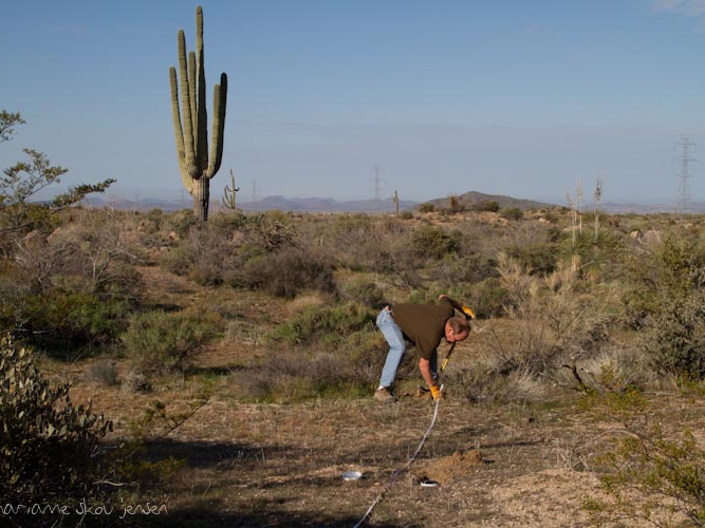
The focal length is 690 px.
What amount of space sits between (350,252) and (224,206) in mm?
8288

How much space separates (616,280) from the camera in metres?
14.3

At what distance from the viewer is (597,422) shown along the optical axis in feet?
24.1

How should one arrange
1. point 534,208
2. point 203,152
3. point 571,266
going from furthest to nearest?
point 534,208, point 203,152, point 571,266

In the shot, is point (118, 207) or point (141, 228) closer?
point (118, 207)

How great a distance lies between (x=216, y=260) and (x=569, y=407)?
12.8 meters

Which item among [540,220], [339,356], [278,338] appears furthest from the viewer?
[540,220]

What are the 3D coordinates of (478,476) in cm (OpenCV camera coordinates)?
(105, 177, 575)

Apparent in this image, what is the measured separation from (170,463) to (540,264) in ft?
57.5

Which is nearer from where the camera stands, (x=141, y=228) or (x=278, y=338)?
(x=278, y=338)

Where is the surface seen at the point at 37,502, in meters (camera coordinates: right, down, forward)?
(-1.66, 1.26, 3.71)

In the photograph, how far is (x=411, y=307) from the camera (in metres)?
8.48

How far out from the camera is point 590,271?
1911 cm

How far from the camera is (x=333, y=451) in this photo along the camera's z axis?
6.73 metres

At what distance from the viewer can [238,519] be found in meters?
4.95

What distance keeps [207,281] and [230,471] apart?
1253cm

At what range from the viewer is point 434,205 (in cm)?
5644

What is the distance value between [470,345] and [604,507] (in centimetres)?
851

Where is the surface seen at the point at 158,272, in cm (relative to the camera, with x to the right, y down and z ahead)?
(-540, 25, 1942)

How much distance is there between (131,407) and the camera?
861cm

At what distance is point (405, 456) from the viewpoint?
6.48 m

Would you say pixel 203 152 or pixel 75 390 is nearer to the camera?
pixel 75 390

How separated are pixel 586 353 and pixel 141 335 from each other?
22.1ft
